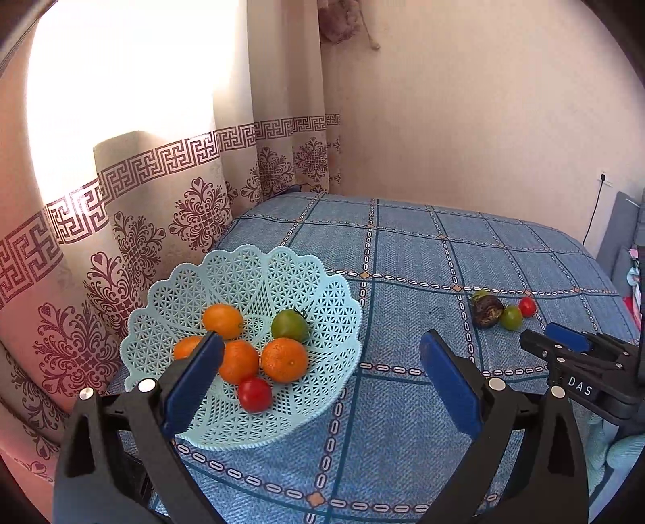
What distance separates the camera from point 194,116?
12.01 inches

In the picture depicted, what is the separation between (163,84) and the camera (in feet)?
0.826

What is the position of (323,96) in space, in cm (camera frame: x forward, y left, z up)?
(63.5, -1.1, 51.3)

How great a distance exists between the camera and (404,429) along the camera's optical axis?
0.526ft

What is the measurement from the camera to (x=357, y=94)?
88.6cm

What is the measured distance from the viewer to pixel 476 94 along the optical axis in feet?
2.356

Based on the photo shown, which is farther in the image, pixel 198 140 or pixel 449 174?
pixel 449 174

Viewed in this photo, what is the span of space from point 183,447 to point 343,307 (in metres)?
0.191

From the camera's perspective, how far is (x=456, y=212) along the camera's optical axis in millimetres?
486

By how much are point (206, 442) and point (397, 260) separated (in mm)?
309

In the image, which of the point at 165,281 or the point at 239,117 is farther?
the point at 239,117

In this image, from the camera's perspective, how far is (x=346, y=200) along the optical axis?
1.744 ft

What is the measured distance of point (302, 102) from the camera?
24.49 inches

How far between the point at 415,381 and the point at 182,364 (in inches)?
7.65

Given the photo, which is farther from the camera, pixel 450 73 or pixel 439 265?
pixel 450 73

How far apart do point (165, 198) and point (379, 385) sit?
399 mm

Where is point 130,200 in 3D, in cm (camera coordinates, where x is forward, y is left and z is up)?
(28.9, 28.9, 9.7)

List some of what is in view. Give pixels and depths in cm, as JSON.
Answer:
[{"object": "green tomato", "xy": [289, 325], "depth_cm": 21.9}, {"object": "red tomato", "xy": [255, 394], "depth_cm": 16.7}, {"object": "pale blue lattice basket", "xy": [323, 290], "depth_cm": 24.6}, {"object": "dark brown fruit", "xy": [488, 310], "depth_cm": 22.2}]
